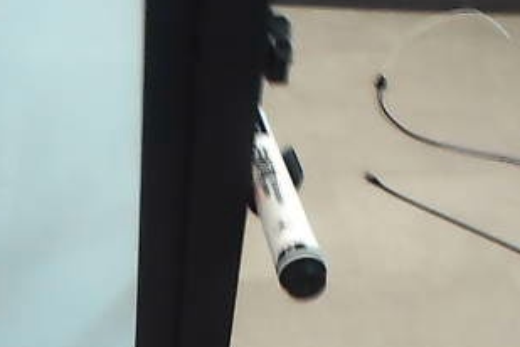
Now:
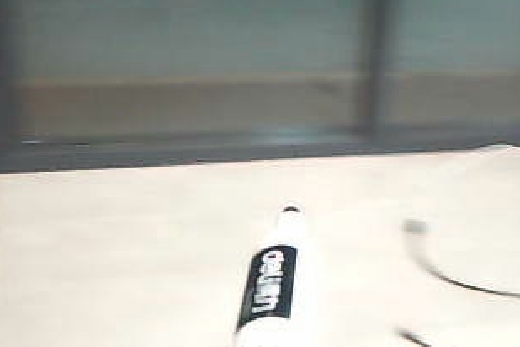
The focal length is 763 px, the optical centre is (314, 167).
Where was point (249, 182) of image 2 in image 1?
hidden
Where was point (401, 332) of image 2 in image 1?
[366, 176]
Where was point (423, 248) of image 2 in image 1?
[389, 102]
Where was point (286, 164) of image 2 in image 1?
hidden
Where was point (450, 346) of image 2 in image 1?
[408, 191]
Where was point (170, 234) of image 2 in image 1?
hidden
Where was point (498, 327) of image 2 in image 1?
[450, 179]
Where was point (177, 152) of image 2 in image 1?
out of view
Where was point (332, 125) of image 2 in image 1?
out of view
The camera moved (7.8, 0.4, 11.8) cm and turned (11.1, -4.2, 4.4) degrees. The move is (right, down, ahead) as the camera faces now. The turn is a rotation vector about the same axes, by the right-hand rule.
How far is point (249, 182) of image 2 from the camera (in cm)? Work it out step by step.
Same point in image 1: hidden, so can't triangulate
Estimated depth ≈ 224.6 cm
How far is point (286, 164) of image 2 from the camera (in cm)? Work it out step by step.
Same point in image 1: hidden, so can't triangulate
Estimated depth ≈ 238.0 cm
